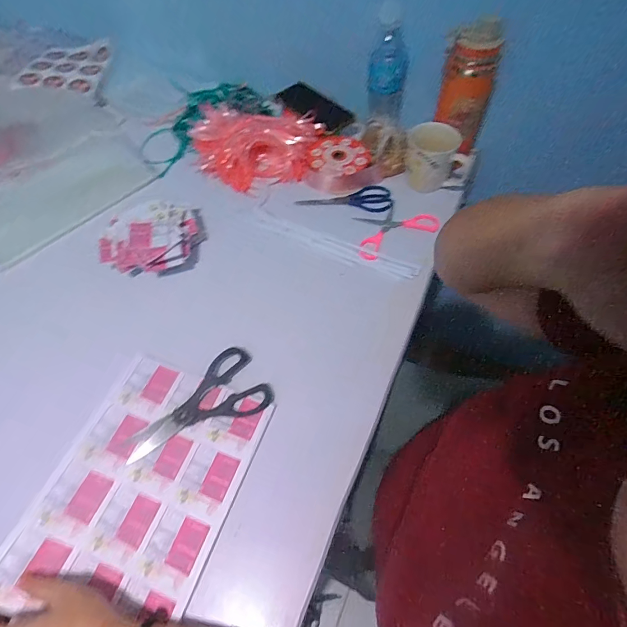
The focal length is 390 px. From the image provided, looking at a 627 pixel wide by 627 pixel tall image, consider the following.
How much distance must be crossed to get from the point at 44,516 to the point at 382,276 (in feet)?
1.772

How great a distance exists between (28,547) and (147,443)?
5.99 inches

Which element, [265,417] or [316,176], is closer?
[265,417]

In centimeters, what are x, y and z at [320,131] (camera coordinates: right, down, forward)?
(1.3, -34.1, 72.4)

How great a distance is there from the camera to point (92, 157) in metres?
0.736

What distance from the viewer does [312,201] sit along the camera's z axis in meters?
0.698

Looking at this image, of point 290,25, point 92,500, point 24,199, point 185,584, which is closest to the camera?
point 185,584

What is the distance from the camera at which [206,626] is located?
401 mm

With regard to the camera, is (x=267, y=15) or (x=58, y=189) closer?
(x=267, y=15)

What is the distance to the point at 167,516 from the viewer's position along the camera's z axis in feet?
1.462

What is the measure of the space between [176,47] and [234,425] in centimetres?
82.0

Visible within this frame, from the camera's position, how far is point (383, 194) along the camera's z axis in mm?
691

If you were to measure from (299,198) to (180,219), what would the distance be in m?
0.212

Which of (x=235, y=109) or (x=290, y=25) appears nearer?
(x=290, y=25)

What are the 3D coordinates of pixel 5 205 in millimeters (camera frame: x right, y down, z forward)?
(-566, -198, 709)

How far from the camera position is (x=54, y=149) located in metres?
0.753

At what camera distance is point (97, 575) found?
415 millimetres

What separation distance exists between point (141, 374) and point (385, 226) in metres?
0.449

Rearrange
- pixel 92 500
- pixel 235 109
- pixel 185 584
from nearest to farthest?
1. pixel 185 584
2. pixel 92 500
3. pixel 235 109

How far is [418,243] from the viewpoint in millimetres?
619

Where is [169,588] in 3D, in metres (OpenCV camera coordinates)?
(-0.152, 0.291, 0.409)

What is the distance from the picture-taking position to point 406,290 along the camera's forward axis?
0.619m

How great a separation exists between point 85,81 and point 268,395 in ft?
2.742
